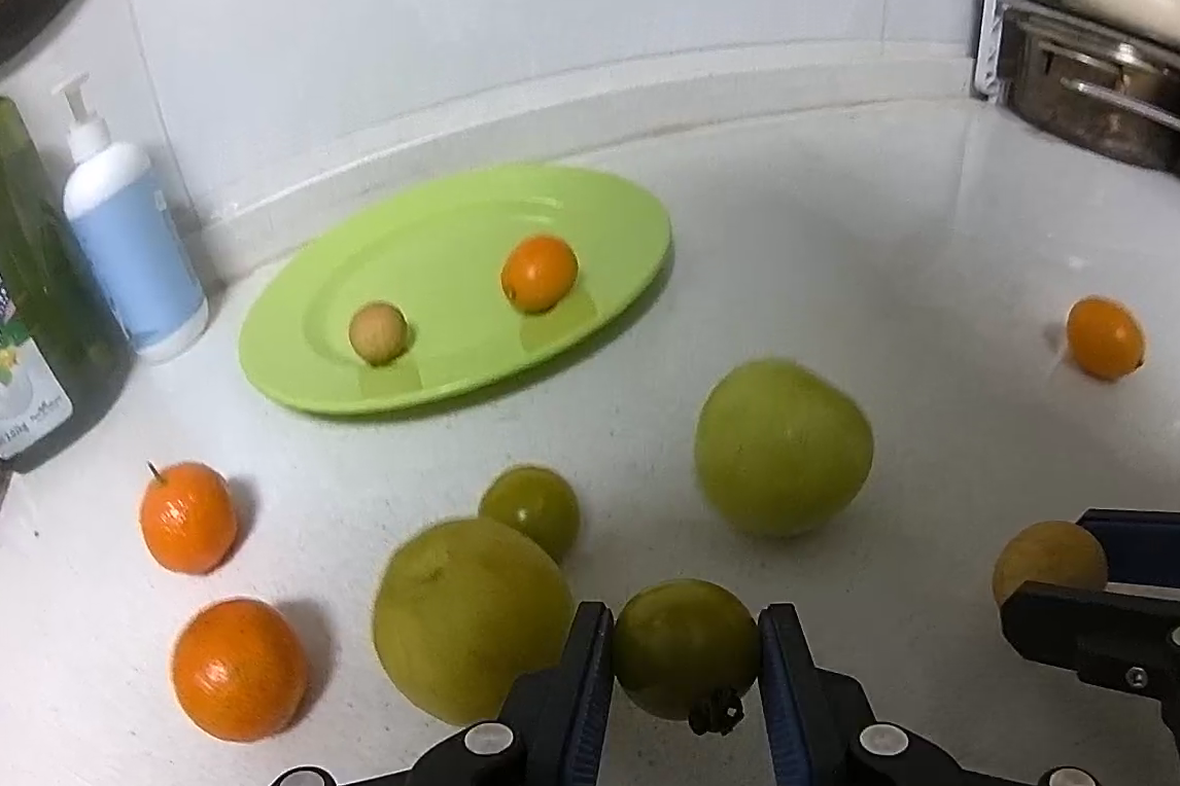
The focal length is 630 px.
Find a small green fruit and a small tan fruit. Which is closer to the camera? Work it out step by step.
Small green fruit: at (686, 644), depth ≈ 10.9 cm
Small tan fruit: at (377, 331), depth ≈ 23.5 cm
Depths: 10.9 < 23.5
Closer: small green fruit
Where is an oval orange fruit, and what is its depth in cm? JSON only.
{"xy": [1104, 337], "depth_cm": 21.5}
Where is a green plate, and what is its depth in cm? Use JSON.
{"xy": [446, 245], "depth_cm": 32.1}
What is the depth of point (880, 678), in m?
0.153
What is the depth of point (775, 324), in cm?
26.0
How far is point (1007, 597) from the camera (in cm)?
13.3
